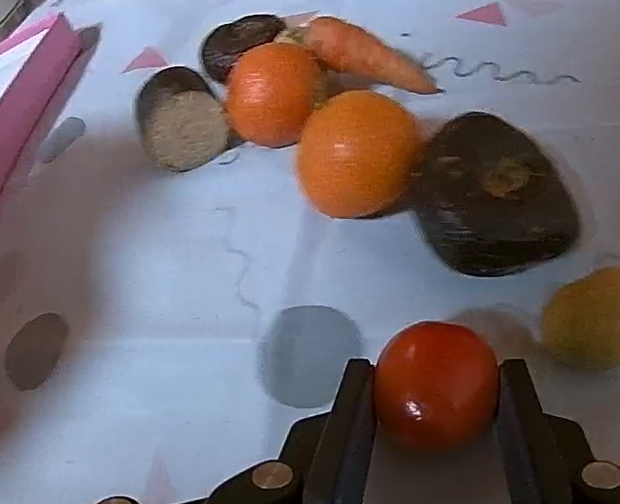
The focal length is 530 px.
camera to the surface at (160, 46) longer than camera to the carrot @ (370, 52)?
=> yes
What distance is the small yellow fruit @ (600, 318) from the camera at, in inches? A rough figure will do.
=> 4 in
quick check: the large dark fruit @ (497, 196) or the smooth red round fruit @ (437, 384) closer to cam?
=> the smooth red round fruit
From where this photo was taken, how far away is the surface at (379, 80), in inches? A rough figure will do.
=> 8 in
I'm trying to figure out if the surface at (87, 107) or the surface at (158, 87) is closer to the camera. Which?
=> the surface at (158, 87)
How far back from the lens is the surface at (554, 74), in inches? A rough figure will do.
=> 8 in
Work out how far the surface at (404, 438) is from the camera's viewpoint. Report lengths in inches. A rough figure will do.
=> 4 in
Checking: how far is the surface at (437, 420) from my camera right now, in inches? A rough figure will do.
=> 4 in
